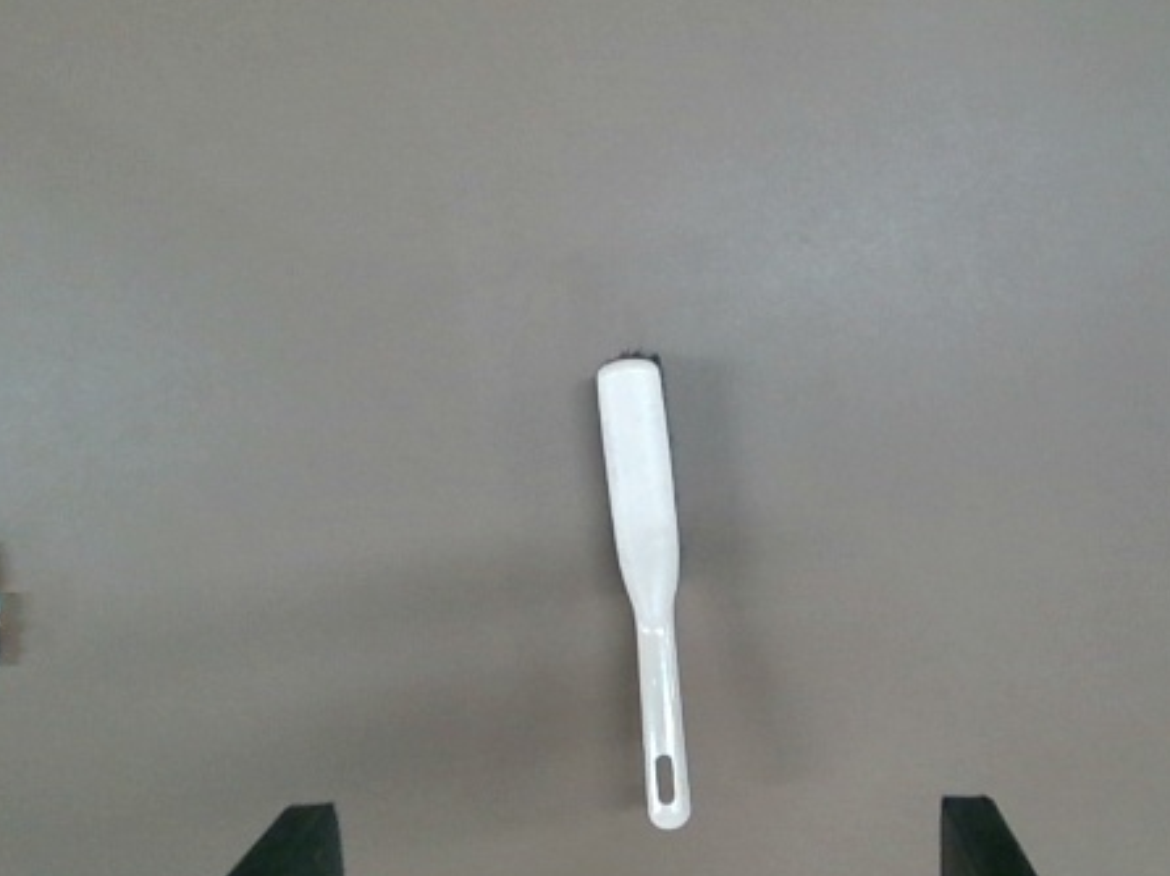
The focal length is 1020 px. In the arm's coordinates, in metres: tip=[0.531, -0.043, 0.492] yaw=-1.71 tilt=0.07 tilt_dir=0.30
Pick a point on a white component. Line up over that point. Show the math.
White component: at (630, 384)
Where the gripper would land: (707, 498)
Offset right in the image: about -0.043 m
Offset up in the image: about 0.073 m
Image right, in the arm's axes = (cos(yaw), sin(yaw)) = (cos(-1.71), sin(-1.71)) = (-0.139, -0.990)
Image up, in the arm's axes = (-sin(yaw), cos(yaw)) = (0.990, -0.139)
Move = offset right * image right + offset up * image up = -0.043 * (-0.139, -0.990) + 0.073 * (0.990, -0.139) = (0.078, 0.032) m
Goal = tip + move = (0.531, -0.043) + (0.078, 0.032) = (0.609, -0.011) m
Length of the move = sqrt(0.078^2 + 0.032^2) = 0.084 m
Lined up before moving (within 0.02 m)? 0.084 >= 0.02, so no
